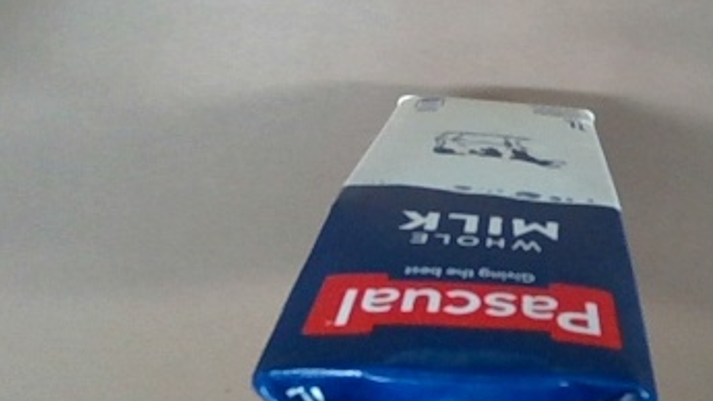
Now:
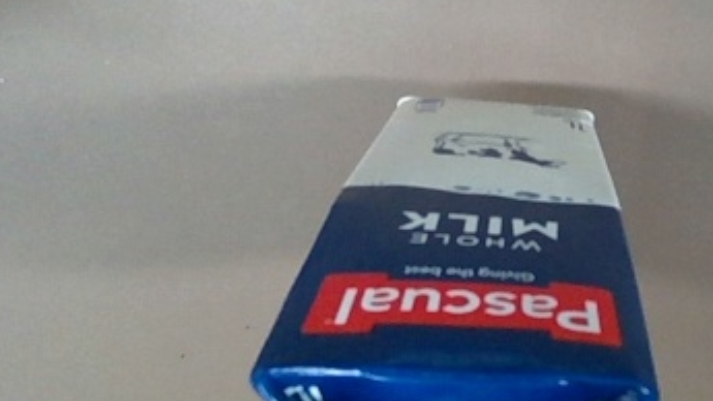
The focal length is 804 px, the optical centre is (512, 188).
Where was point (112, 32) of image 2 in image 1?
[99, 88]
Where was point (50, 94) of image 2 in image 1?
[37, 153]
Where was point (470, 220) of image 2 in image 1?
moved
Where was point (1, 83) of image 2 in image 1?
out of view
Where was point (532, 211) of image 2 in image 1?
moved
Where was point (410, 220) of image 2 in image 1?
moved
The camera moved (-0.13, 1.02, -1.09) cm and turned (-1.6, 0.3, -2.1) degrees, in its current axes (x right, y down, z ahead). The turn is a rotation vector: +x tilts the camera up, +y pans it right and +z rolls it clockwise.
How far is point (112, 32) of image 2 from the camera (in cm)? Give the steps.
Same point in image 1: (99, 88)
Lens distortion: small
With the camera's turn undone = (99, 88) rotated by (1.6, -0.3, 2.1) degrees = (96, 50)
Shift in y = 50 − 32 = 18 px
Pixels from centre = 50 − 188 = -138 px
Depth = (focal length × move down − pixels from centre × move ahead) / shift = (804 × 1.02 − (-138) × (-1.09)) / 18 = (820.08 − 150.42) / 18 = 669.66 / 18 = 37.2 cm
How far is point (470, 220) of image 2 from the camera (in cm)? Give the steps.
Same point in image 1: it moved, so can't triangulate
Depth by eye ≈ 18.0 cm
